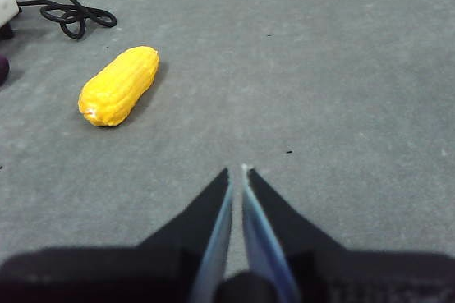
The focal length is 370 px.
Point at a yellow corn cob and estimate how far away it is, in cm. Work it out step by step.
Position in the image: (108, 98)
Endpoints: (102, 69), (138, 99)
Span in the image = sqrt((138 - 102)^2 + (99 - 69)^2) = 47 px
Actual span ≈ 4.4 cm
Distance from the camera = focal length * actual span / span in the image = 370 * 4.4 / 47 = 34.6 cm
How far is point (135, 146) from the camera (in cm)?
32.7
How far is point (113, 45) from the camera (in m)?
0.51
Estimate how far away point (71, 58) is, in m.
0.48
